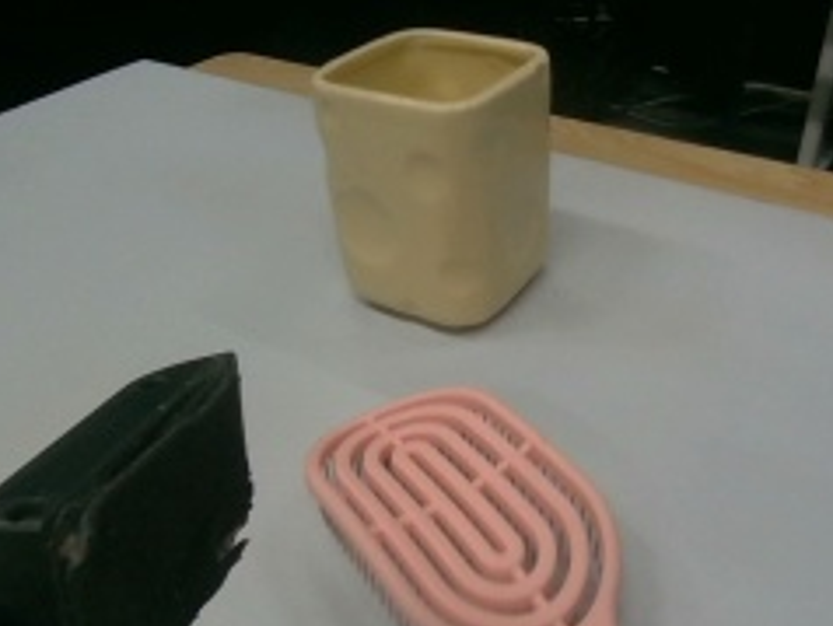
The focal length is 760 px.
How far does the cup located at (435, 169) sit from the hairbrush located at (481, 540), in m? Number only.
0.146
